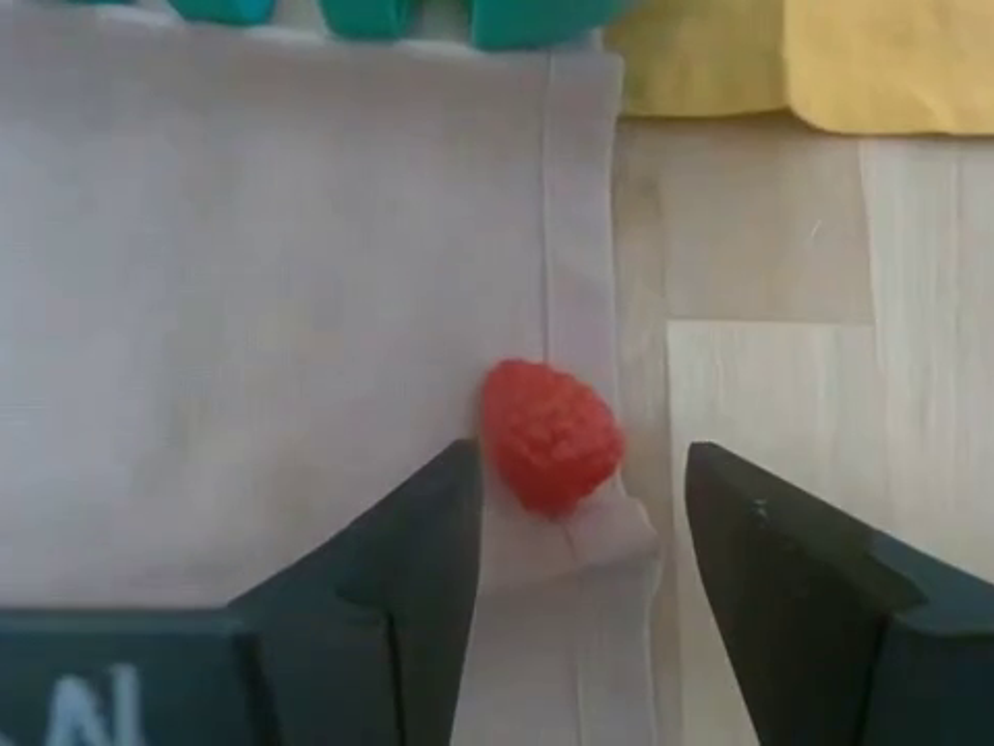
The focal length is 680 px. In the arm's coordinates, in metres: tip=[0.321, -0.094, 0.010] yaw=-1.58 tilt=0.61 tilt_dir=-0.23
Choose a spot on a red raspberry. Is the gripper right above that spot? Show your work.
Red raspberry: pixel (549, 438)
Where the gripper would land: (565, 490)
Offset right in the picture ≈ -0.003 m
Offset up in the picture ≈ 0.009 m
Picture right, in the arm's axes = (cos(yaw), sin(yaw)) = (cos(-1.58), sin(-1.58)) = (-0.009, -1.000)
Picture up, in the arm's axes = (-sin(yaw), cos(yaw)) = (1.000, -0.009)
Move = offset right × picture right + offset up × picture up = -0.003 × (-0.009, -1.000) + 0.009 × (1.000, -0.009) = (0.009, 0.003) m
Target = tip + move = (0.321, -0.094) + (0.009, 0.003) = (0.330, -0.091) m
Distance to move = √(0.009² + 0.003²) = 0.009 m
Lined up (within 0.02 m)? 0.009 < 0.02, so yes
